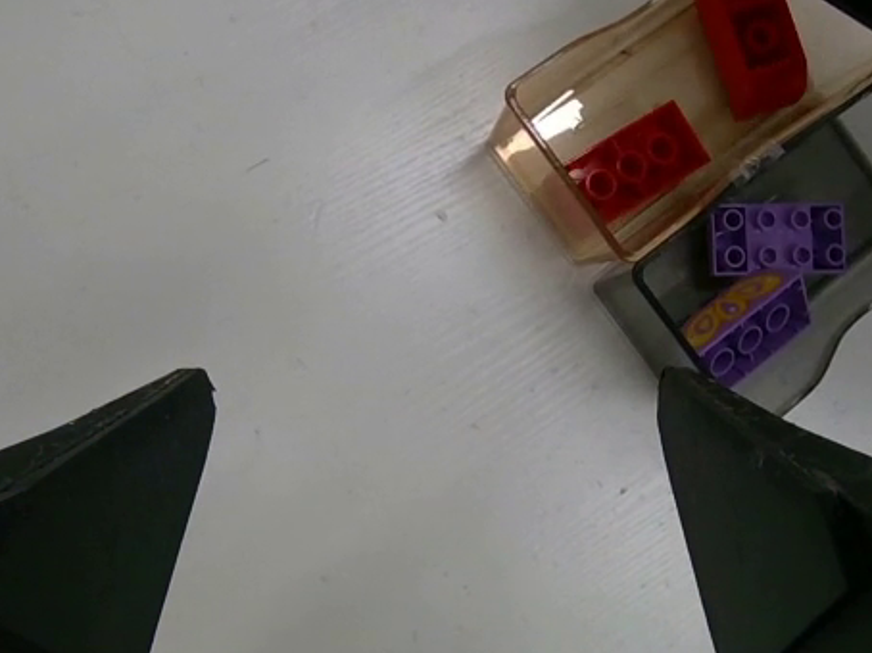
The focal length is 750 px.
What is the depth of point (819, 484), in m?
0.085
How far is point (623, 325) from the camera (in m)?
0.336
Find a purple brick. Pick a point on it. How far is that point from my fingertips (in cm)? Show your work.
Where the fingertips would meet: pixel (429, 384), depth ≈ 14.9 cm
Purple brick: pixel (753, 235), depth ≈ 33.1 cm
Forward = object depth - fingertip depth = 33.1 - 14.9 = 18.2 cm
Right of the fingertips ≈ 13.6 cm
Down from the fingertips ≈ -4.6 cm
Total distance = sqrt(forward^2 + right^2 + down^2) = sqrt(18.2^2 + 13.6^2 + (-4.6)^2) = 23.2 cm
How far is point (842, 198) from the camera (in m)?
0.356
